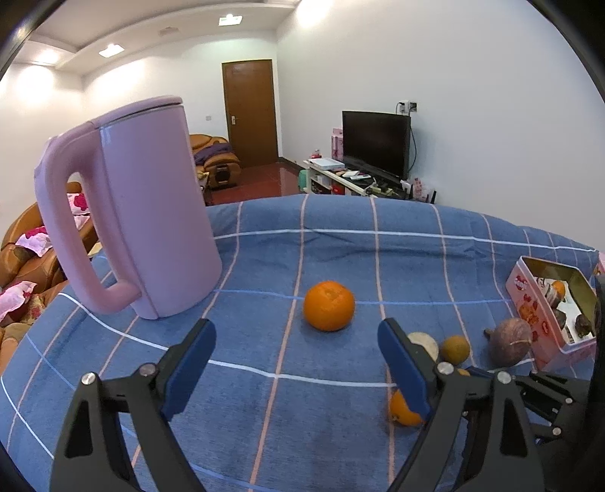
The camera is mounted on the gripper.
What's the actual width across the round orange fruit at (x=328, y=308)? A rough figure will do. Around 5cm across.
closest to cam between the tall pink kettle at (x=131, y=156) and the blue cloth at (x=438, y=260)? The tall pink kettle, by the look of it.
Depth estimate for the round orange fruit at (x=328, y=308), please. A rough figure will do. Estimated at 19cm.
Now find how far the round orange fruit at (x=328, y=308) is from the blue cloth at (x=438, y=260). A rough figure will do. Around 16cm.
